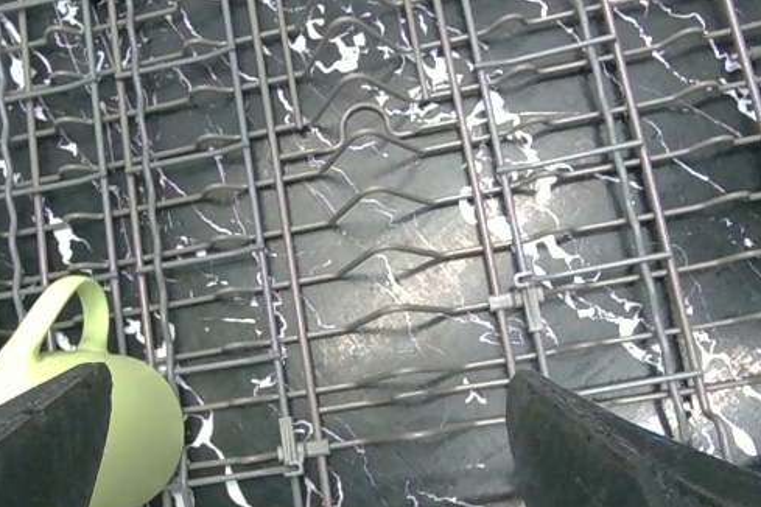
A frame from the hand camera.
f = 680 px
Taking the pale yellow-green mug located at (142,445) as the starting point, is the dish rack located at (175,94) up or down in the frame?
up
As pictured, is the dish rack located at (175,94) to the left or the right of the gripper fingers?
left
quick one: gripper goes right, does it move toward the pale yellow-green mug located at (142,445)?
no
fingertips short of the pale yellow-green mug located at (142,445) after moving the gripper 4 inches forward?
no
